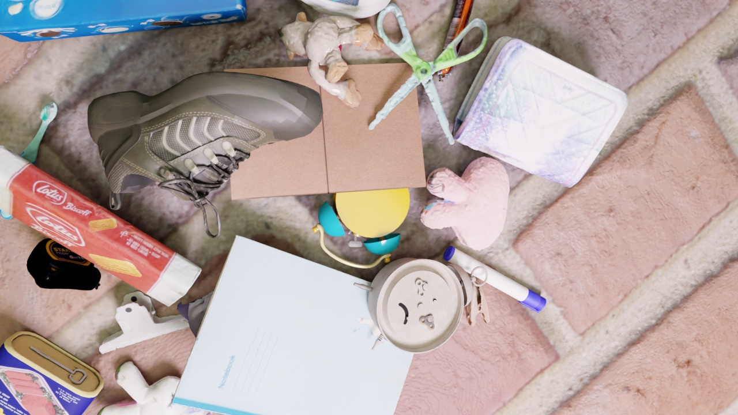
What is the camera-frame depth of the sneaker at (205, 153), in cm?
50.7
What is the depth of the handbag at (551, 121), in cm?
60.1
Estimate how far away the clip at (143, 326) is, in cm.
58.6
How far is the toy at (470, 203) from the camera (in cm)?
60.4
